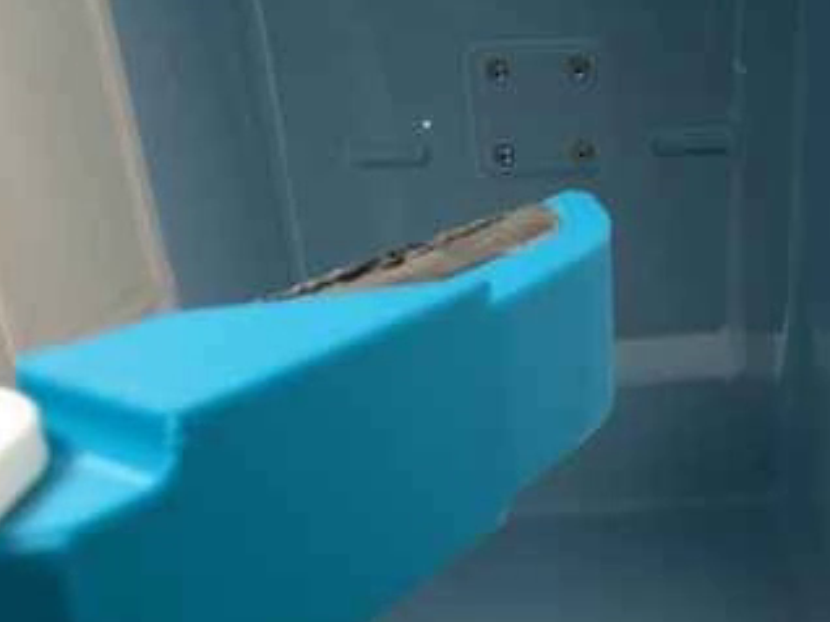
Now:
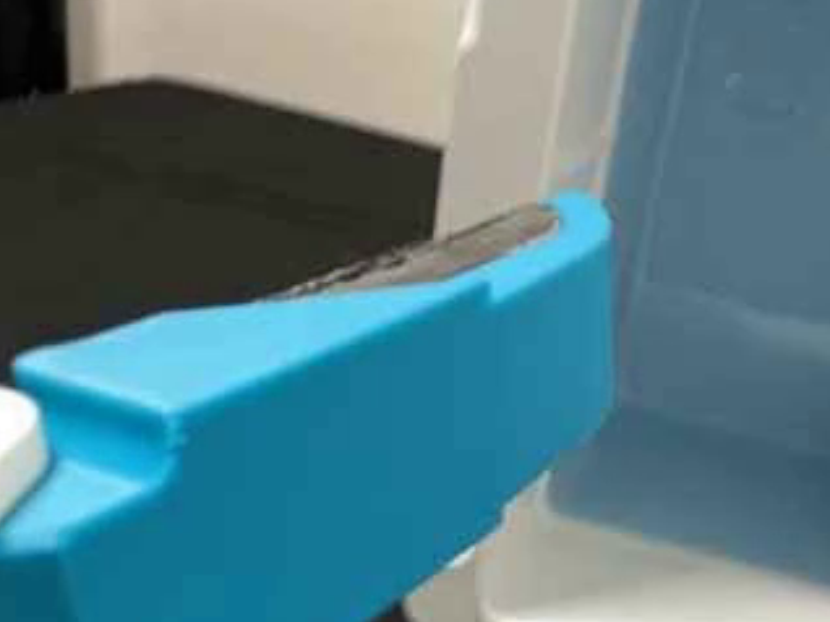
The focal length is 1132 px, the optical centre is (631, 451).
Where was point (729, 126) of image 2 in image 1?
[363, 189]
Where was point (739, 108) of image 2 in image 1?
[367, 165]
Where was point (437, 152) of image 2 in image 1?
hidden
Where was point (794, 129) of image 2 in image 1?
[438, 171]
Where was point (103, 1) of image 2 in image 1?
out of view
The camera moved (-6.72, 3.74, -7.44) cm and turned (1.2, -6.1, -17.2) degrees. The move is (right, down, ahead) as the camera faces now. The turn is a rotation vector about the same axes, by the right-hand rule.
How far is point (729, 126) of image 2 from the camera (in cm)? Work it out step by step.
Match in image 1: (363, 189)
Lens distortion: small
With the camera's turn undone = (363, 189) rotated by (-1.2, 6.1, 17.2) degrees = (570, 169)
Parallax in x = 570 - 729 = -159 px
Pixels from centre = 570 - 631 = -61 px
Depth = (focal length · move right - pixels from centre · move ahead) / parallax = (1132 · (-6.72) - (-61) · (-7.44)) / (-159) = (-7607.04 - 453.84) / (-159) = -8060.88 / (-159) = 50.7 cm
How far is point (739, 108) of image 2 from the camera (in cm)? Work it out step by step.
Match in image 1: (367, 165)
Lens distortion: small
With the camera's turn undone = (367, 165) rotated by (-1.2, 6.1, 17.2) degrees = (581, 148)
Parallax in x = 581 - 739 = -158 px
Pixels from centre = 581 - 631 = -50 px
Depth = (focal length · move right - pixels from centre · move ahead) / parallax = (1132 · (-6.72) - (-50) · (-7.44)) / (-158) = (-7607.04 - 372) / (-158) = -7979.04 / (-158) = 50.5 cm
